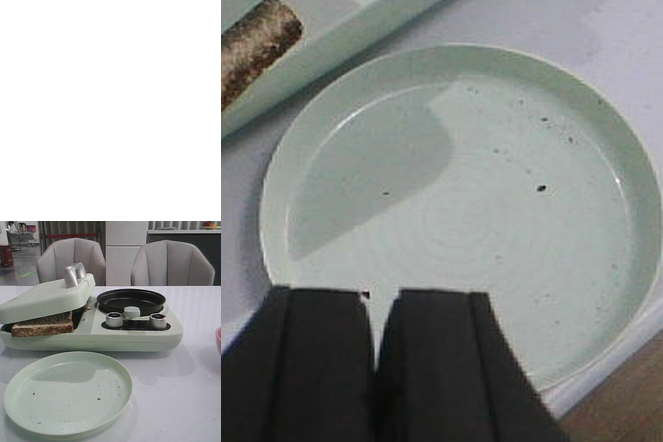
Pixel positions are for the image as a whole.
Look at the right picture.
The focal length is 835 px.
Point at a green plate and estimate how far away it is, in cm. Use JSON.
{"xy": [465, 190], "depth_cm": 40.6}
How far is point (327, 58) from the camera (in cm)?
41.1
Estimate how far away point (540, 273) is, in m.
0.381
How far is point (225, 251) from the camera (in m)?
0.403
